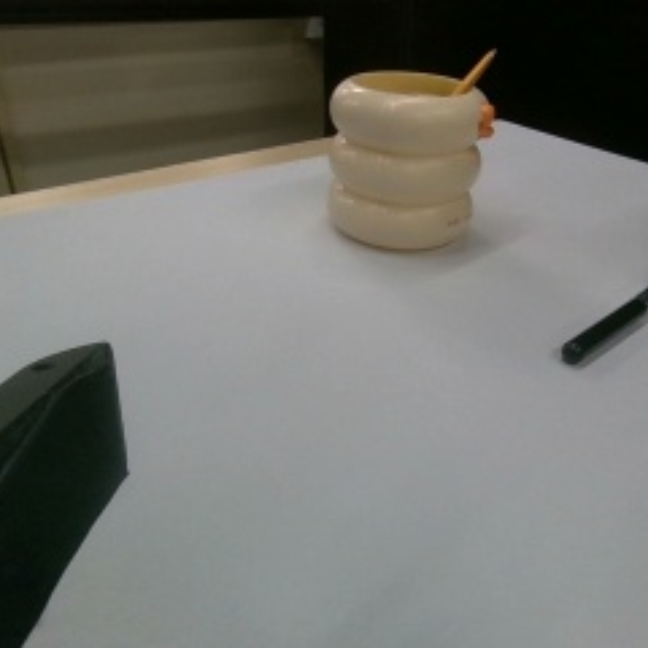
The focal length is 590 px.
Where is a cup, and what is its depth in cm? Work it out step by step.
Location: (403, 155)
Edges: (330, 160), (479, 160)
Size in pixels = 479 − 330 = 149 px
Real size ≈ 9.5 cm
Distance = focal length × real size / size in pixels = 590 × 9.5 / 149 = 37.6 cm
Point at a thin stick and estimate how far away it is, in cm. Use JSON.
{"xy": [468, 82], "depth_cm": 37.8}
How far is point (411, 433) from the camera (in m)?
0.25
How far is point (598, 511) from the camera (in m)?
0.22
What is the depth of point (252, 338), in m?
0.30
